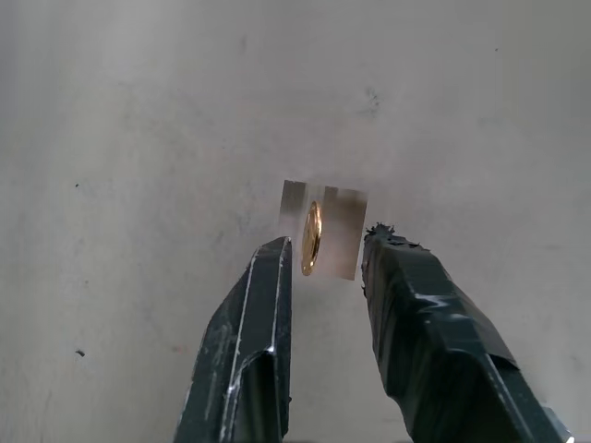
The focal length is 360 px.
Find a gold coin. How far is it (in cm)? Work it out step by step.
Location: (312, 230)
Edge pixels: (306, 275), (317, 202)
Span in pixels = sqrt((317 - 306)^2 + (275 - 202)^2) = 74 px
True span: about 2.6 cm
Depth = focal length * true span / span in pixels = 360 * 2.6 / 74 = 12.6 cm
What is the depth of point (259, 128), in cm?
13.6
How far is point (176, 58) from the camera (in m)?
0.14
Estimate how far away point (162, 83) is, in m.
0.15
